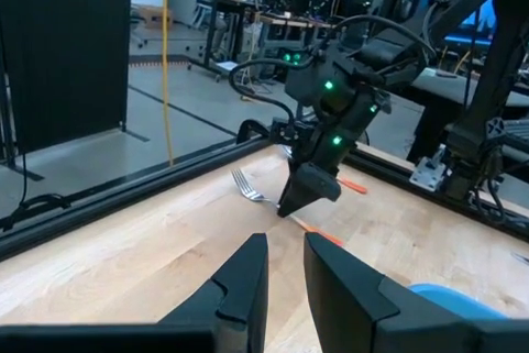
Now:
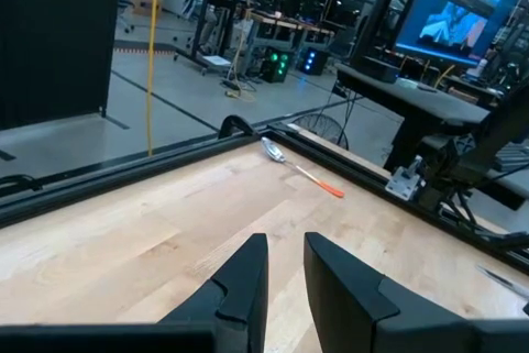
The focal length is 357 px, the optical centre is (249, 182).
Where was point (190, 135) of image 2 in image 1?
[209, 142]
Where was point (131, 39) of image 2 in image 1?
[145, 53]
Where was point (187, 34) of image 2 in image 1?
[199, 43]
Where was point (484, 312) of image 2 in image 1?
[526, 303]
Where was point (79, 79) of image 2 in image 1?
[98, 97]
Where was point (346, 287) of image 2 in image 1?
on the gripper
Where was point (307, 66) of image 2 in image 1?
hidden
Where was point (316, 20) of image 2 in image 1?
[325, 16]
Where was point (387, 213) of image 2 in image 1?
[414, 206]
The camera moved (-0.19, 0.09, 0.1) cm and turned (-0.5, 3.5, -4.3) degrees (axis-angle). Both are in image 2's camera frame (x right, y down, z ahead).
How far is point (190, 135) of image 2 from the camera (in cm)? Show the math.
Match in image 1: (209, 142)
Lens distortion: small
Corrected for the turn = (209, 142) rotated by (0.5, -3.5, 4.3) degrees = (190, 135)
Parallax in x = 190 - 190 = 0 px, too small to triangulate
Depth by eye ≈ 313.5 cm
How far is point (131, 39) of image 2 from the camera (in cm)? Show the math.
Match in image 1: (145, 53)
Lens distortion: small
Corrected for the turn = (145, 53) rotated by (0.5, -3.5, 4.3) degrees = (131, 39)
Parallax in x = 131 - 131 = 0 px, too small to triangulate
Depth by eye ≈ 514.3 cm
